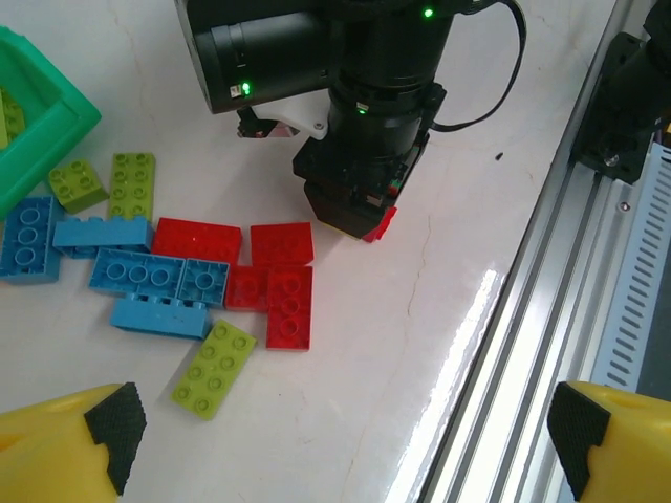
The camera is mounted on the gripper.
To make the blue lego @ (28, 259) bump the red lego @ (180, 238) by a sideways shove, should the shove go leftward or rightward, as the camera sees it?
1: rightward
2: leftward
1
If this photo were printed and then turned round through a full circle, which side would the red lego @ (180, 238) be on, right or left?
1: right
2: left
2
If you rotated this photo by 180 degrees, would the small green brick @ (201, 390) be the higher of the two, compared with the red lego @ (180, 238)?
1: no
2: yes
2
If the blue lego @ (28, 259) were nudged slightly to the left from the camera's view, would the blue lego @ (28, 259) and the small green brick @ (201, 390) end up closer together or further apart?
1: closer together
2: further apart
2
